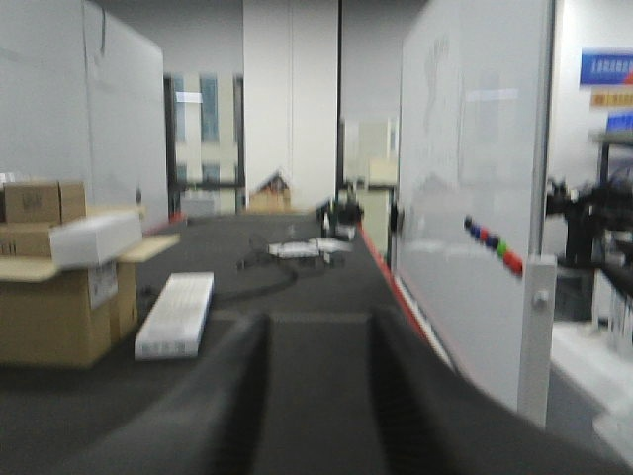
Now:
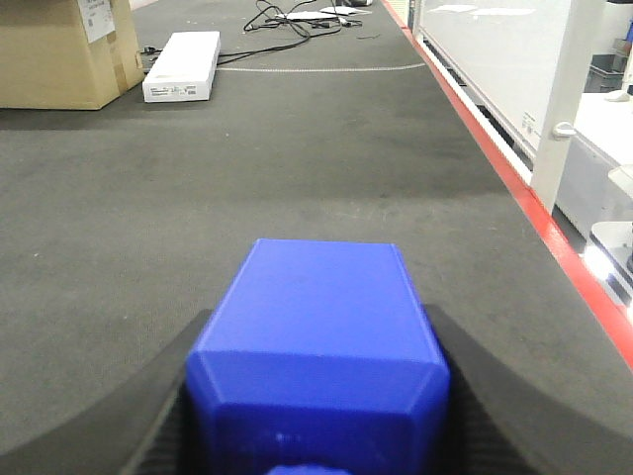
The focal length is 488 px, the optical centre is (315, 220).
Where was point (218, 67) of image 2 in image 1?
[210, 313]
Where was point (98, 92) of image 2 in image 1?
[91, 353]
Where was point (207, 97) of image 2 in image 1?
[195, 354]
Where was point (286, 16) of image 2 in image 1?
[276, 253]
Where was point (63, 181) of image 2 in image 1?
[39, 470]
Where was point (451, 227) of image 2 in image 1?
out of view
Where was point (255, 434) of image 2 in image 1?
out of view
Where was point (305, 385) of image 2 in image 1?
out of view
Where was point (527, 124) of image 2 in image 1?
hidden
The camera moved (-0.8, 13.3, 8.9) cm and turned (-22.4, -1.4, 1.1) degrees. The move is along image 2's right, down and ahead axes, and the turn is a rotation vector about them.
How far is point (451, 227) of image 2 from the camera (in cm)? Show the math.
Match in image 1: out of view, so can't triangulate
Depth by eye ≈ 62.7 cm
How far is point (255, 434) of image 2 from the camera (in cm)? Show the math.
Match in image 1: out of view, so can't triangulate
Depth by eye ≈ 8.3 cm
